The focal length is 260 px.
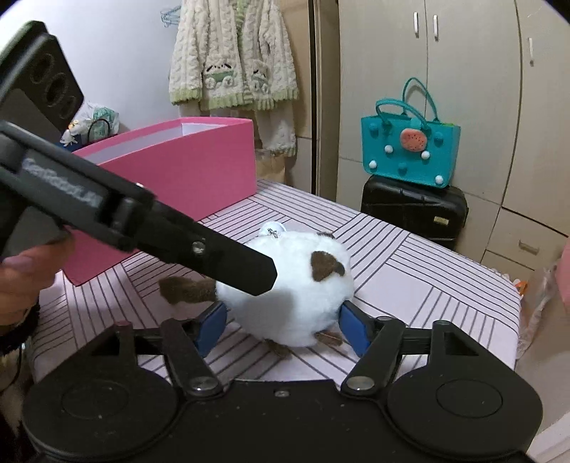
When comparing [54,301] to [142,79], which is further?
[142,79]

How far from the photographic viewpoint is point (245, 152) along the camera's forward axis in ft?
1.131

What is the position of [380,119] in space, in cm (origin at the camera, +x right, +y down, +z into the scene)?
(31.1, -39.5, 71.8)

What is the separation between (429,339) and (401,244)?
219 millimetres

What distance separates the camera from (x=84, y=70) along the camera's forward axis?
0.899 m

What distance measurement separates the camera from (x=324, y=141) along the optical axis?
4.161ft

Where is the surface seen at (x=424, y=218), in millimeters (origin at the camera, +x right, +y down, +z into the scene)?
(445, -87, 730)

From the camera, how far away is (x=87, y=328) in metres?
0.181

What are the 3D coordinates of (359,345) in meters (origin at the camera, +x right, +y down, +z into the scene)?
(0.035, 0.043, 0.106)

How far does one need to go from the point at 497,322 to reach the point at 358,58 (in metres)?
1.011

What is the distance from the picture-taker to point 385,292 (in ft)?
0.724

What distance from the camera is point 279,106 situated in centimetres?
115.3

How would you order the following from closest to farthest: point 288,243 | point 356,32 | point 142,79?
point 288,243 → point 356,32 → point 142,79

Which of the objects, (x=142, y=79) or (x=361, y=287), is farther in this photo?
(x=142, y=79)

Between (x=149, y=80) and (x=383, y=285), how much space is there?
65.14 inches

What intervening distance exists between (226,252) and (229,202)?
26.7cm

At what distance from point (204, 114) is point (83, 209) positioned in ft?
3.731

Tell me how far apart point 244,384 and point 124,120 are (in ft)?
5.443

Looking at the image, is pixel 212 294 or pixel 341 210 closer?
pixel 212 294

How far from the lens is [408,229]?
78.2cm

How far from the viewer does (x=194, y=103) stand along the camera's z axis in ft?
3.036

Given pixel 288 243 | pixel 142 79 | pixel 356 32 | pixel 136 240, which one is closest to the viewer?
pixel 136 240

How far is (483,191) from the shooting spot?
735 millimetres
